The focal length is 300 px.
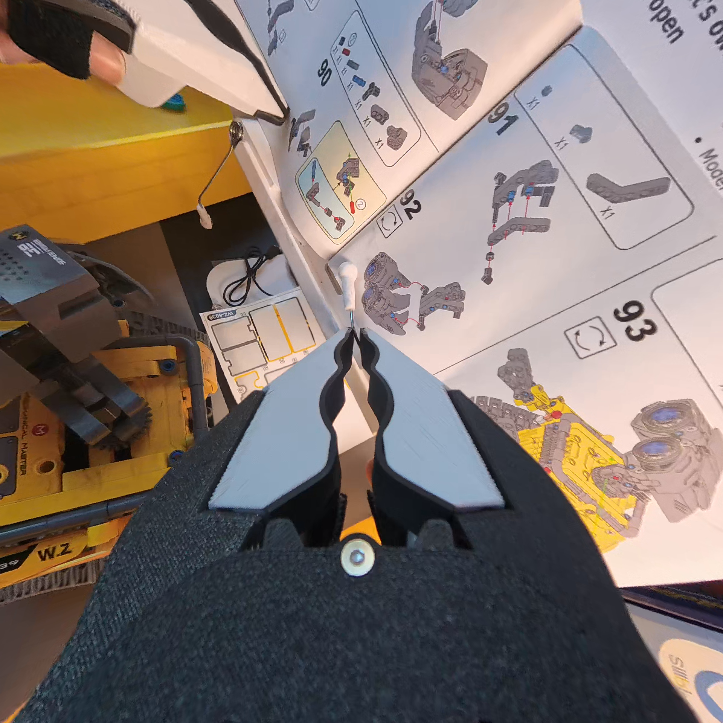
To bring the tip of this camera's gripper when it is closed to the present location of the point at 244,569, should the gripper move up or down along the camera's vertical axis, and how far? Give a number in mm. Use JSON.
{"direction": "down", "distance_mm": 49}

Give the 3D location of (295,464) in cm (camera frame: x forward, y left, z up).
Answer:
(7.2, 1.6, -2.4)

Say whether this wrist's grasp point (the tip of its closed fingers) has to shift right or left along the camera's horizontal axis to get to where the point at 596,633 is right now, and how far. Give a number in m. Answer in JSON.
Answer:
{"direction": "right", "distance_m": 0.035}

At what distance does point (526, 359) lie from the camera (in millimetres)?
117

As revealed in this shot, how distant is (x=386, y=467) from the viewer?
0.234 ft

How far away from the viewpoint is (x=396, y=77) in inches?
4.70

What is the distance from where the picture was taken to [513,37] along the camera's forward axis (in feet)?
0.334

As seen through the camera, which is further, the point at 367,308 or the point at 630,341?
the point at 367,308

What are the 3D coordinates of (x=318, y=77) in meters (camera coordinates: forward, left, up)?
(0.140, 0.020, 0.131)

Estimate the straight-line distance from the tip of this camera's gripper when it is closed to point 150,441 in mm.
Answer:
122

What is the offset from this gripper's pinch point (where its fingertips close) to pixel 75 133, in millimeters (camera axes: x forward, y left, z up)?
(135, 271, 202)

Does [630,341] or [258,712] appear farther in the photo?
[630,341]

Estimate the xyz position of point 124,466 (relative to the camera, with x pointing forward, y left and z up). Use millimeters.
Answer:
(142, 111, -49)

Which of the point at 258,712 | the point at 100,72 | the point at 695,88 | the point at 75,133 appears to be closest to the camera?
the point at 258,712

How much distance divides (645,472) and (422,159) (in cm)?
14.3

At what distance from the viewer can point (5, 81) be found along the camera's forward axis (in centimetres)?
27.6

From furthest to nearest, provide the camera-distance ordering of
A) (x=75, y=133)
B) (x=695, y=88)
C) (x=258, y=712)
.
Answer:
(x=75, y=133) → (x=695, y=88) → (x=258, y=712)

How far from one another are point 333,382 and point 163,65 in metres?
0.146

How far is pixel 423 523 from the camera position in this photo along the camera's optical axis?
6.7cm

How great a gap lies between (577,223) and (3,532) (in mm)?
246

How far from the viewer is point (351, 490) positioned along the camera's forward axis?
0.299 m

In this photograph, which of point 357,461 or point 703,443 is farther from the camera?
point 357,461

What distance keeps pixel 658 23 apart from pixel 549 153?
0.038m

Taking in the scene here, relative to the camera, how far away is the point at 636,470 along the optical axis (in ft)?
0.340

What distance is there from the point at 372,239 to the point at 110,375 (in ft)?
0.436

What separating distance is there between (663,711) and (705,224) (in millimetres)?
116

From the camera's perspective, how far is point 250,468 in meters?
0.071
